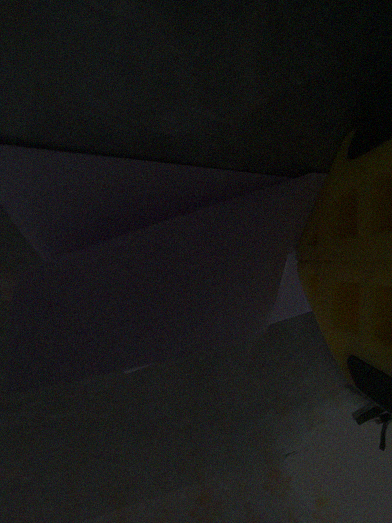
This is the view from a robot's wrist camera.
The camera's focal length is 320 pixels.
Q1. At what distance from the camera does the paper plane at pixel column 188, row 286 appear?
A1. Approx. 61 mm

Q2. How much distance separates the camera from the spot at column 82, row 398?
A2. Approx. 125 mm

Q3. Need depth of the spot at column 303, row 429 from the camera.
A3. Approx. 387 mm

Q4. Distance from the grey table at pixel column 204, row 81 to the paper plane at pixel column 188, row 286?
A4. Approx. 35 mm

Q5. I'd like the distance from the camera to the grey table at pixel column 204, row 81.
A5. Approx. 49 mm

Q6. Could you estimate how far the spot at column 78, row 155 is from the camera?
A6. Approx. 51 mm

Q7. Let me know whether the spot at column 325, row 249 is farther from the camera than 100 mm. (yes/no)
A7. No

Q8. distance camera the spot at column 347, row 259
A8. Approx. 64 mm

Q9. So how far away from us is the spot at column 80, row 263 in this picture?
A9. Approx. 56 mm

